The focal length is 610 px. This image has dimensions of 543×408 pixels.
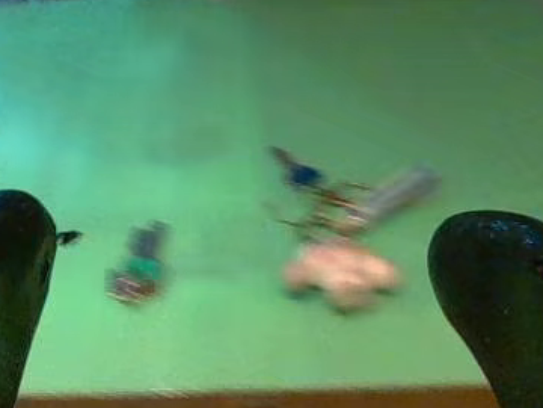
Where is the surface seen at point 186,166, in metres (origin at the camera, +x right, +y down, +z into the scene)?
(-0.053, -0.022, 0.371)

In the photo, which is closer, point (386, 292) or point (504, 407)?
point (504, 407)

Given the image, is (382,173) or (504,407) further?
(382,173)

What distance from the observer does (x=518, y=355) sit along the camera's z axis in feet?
0.290

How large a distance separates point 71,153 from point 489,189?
0.255 m

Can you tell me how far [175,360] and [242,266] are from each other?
0.062 meters

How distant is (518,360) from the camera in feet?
0.290

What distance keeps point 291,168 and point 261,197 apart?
0.105ft

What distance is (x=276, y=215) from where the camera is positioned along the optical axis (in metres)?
0.334

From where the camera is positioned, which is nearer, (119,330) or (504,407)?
(504,407)

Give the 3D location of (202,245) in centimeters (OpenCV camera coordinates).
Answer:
(-3.7, 2.2, 31.9)

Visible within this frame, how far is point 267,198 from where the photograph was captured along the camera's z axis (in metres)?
0.346

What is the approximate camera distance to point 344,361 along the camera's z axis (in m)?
0.266

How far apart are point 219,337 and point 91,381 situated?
0.193 ft

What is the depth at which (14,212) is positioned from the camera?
0.289ft

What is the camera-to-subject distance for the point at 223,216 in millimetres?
335

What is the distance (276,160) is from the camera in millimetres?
373
